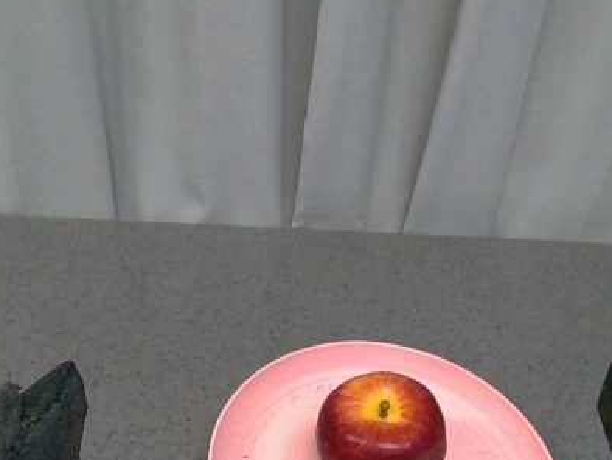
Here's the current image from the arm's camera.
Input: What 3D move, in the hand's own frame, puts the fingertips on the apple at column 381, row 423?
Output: Right 2.0 in, down 7.7 in and forward 7.6 in
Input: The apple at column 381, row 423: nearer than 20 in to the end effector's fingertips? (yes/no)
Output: Yes
